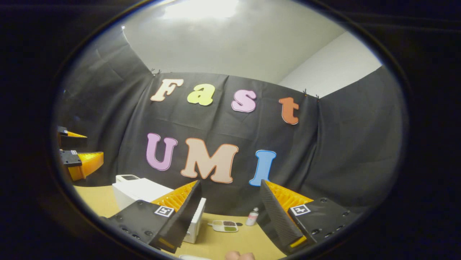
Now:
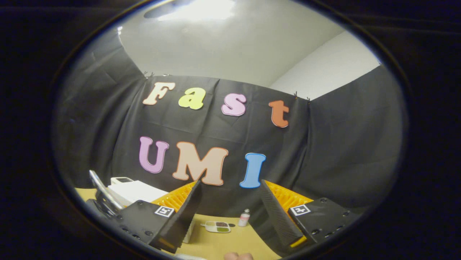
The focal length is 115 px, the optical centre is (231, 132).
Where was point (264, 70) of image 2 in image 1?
[272, 67]
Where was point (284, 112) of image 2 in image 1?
[294, 109]
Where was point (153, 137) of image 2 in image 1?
[162, 134]
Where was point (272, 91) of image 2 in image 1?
[281, 88]
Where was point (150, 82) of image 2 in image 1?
[157, 79]
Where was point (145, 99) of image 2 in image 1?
[153, 95]
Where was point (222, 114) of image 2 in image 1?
[232, 110]
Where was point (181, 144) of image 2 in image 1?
[190, 140]
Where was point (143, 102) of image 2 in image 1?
[151, 98]
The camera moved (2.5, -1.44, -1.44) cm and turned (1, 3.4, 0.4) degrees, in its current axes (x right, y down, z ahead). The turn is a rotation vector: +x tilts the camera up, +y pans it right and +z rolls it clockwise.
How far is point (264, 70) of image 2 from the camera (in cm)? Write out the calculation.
Match in image 1: (272, 67)
Lens distortion: too large to triangulate
Depth by eye: about 210.9 cm
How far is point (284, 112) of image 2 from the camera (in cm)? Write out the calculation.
Match in image 1: (294, 109)
Lens distortion: too large to triangulate
Depth by eye: about 94.3 cm
